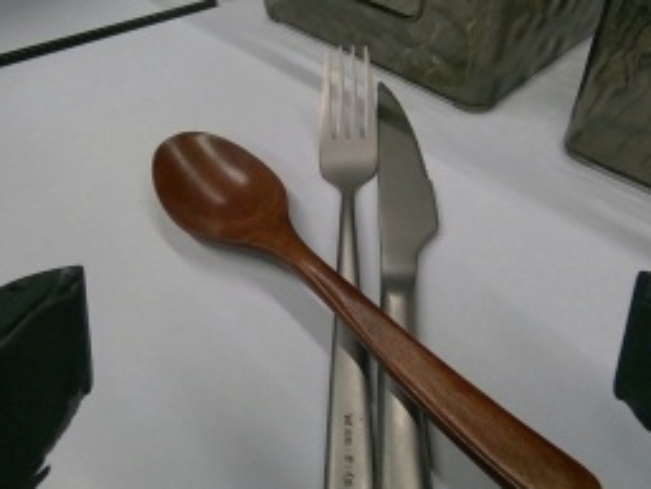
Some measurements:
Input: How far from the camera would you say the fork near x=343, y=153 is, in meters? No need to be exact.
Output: 0.22 m
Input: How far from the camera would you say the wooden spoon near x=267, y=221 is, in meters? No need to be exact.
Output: 0.18 m
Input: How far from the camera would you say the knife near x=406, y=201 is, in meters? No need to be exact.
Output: 0.20 m
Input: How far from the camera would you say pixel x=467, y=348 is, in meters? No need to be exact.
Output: 0.16 m
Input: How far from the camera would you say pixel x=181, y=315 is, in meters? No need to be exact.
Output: 0.18 m
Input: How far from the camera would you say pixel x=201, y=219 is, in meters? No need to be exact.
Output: 0.19 m
